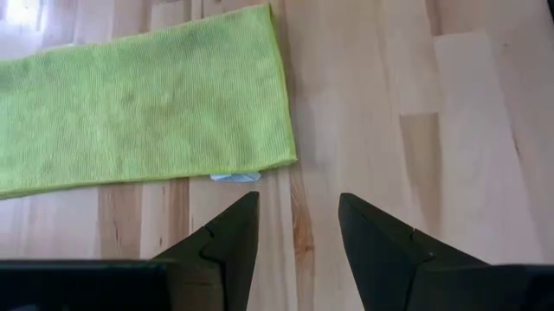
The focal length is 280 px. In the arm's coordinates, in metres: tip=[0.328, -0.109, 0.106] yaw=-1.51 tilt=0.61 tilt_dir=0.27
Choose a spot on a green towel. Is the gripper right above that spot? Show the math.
Green towel: pixel (158, 104)
Spot straight below the gripper: (313, 216)
Gap right in the picture ≈ -0.134 m
Gap up in the picture ≈ 0.098 m
Picture right, in the arm's axes = (cos(yaw), sin(yaw)) = (cos(-1.51), sin(-1.51)) = (0.061, -0.998)
Picture up, in the arm's axes = (-sin(yaw), cos(yaw)) = (0.998, 0.061)
Move = gap right × picture right + gap up × picture up = -0.134 × (0.061, -0.998) + 0.098 × (0.998, 0.061) = (0.090, 0.140) m
New position = tip + move = (0.328, -0.109) + (0.090, 0.140) = (0.418, 0.031) m
Length of the move = √(0.090² + 0.140²) = 0.166 m
Lined up (within 0.02 m)? 0.166 ≥ 0.02, so no
